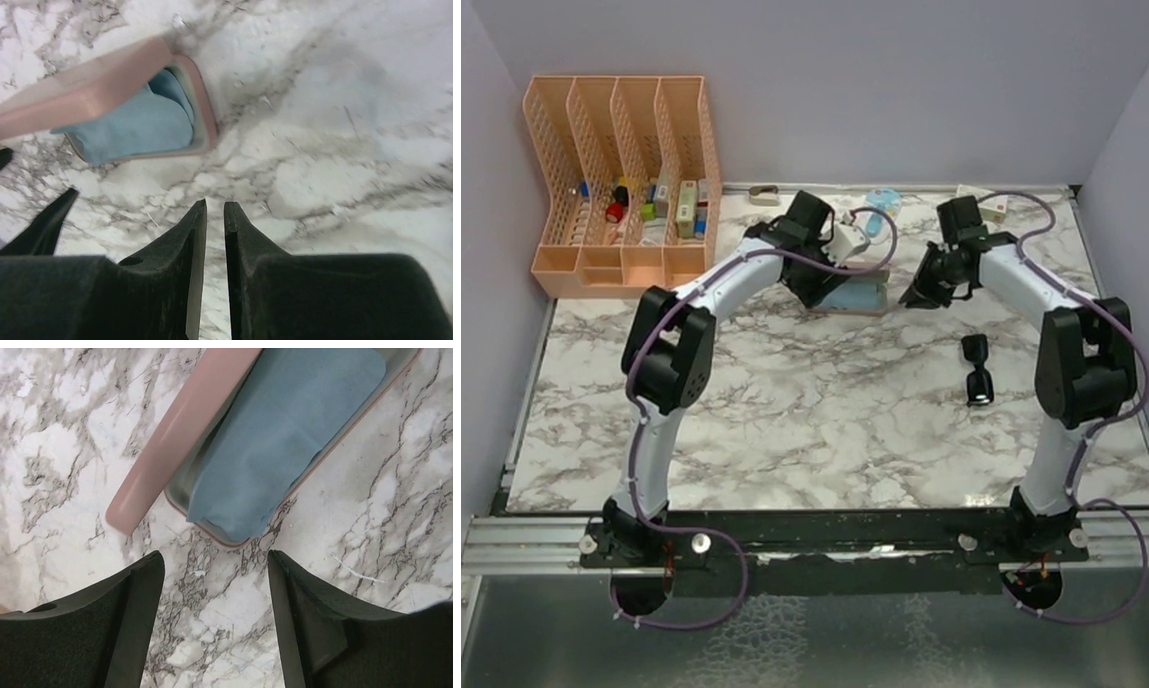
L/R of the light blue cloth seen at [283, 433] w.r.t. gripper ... right
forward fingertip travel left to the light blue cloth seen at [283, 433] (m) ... 0.071
